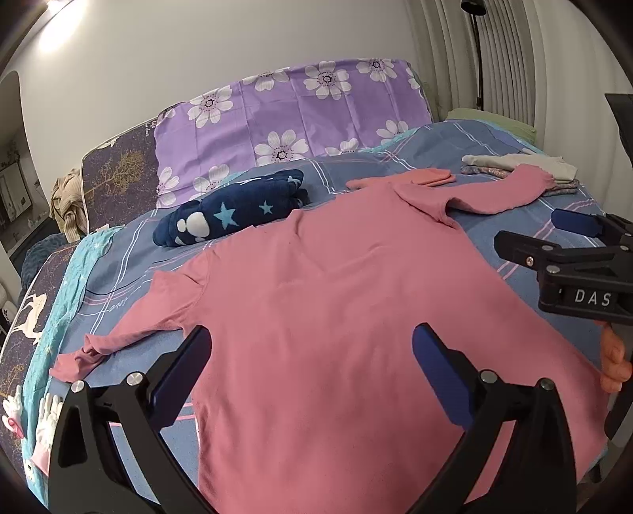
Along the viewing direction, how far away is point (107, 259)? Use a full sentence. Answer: The picture puts point (107, 259) at a depth of 51.9 centimeters.
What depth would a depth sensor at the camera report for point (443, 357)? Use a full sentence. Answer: The range from the camera to point (443, 357) is 7.8 centimeters.
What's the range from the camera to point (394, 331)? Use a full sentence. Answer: The distance between the lens and point (394, 331) is 22.6 centimeters.
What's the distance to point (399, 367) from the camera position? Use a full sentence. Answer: Seen from the camera, point (399, 367) lies at a depth of 19.4 centimeters.
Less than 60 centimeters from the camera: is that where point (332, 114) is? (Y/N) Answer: N.
